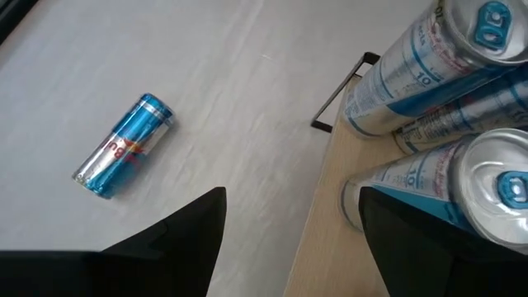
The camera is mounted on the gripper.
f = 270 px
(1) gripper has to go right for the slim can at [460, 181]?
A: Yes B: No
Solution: A
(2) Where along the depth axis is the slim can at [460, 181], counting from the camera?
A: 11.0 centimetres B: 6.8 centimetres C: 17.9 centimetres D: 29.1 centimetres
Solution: A
